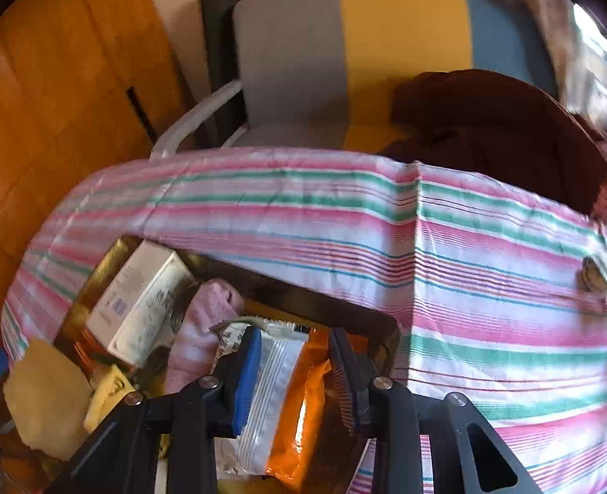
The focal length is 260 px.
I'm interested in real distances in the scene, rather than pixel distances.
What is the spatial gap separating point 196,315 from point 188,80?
1373 millimetres

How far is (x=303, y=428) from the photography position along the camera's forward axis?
9.5cm

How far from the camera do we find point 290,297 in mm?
153

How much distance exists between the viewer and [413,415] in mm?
56

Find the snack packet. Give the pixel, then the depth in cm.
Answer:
(281, 399), 10.2 cm

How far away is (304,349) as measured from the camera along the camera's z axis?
0.120 metres

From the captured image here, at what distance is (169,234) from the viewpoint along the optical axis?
0.918ft

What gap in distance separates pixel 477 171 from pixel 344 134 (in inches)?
16.82

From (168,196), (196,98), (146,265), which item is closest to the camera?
(146,265)

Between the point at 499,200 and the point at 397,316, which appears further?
the point at 499,200

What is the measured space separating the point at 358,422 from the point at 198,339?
11.2 cm

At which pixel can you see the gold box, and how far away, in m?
[388,329], 0.125 m

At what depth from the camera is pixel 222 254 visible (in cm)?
24.4

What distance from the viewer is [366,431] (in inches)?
2.34

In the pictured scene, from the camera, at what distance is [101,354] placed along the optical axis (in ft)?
0.537

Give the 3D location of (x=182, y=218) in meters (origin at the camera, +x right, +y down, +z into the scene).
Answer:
(-0.151, -0.038, 0.293)

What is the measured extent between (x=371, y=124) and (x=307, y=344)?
78.0 cm

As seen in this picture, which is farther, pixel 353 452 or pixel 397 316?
pixel 397 316

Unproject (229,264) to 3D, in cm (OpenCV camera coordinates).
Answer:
(-5.0, 1.1, 16.7)

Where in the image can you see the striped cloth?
(480, 291)
